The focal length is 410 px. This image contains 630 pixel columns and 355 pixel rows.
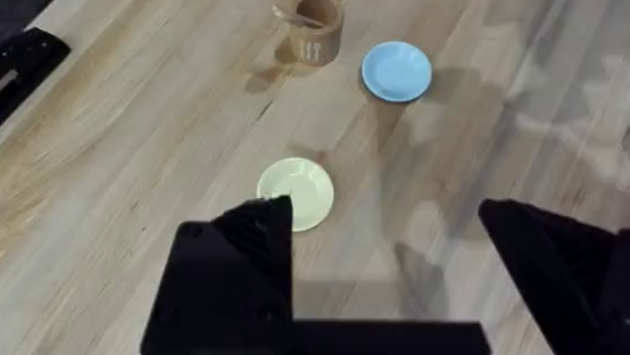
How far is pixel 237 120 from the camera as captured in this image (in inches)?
18.20

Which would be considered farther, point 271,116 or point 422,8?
point 422,8

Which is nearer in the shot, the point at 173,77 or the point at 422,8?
the point at 173,77

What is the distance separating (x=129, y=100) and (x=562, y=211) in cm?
48.4

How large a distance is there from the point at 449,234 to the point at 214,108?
11.34 inches

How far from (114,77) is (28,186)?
0.498 feet

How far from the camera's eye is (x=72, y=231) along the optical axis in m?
0.41

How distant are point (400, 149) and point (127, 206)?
0.30 m

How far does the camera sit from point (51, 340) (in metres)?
0.38

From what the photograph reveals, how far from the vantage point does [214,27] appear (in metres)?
0.50

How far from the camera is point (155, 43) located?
1.616ft

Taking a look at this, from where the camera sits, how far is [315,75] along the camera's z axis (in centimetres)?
48.5

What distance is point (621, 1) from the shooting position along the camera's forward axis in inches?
21.06

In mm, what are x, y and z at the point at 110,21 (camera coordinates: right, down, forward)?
(-253, -194, 501)

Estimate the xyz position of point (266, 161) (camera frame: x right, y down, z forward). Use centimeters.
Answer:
(-5.3, -1.8, 44.7)

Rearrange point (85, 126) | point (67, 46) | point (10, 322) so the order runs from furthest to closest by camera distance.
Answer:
point (67, 46) → point (85, 126) → point (10, 322)

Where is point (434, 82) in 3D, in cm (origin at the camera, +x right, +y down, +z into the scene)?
(13.8, -11.0, 48.6)

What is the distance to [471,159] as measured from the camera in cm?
45.6

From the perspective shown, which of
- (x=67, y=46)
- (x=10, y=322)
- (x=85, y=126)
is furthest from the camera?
(x=67, y=46)

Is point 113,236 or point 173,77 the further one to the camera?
point 173,77

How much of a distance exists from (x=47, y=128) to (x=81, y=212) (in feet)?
0.37

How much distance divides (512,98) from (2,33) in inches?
70.15

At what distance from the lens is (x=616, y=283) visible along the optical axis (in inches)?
4.77
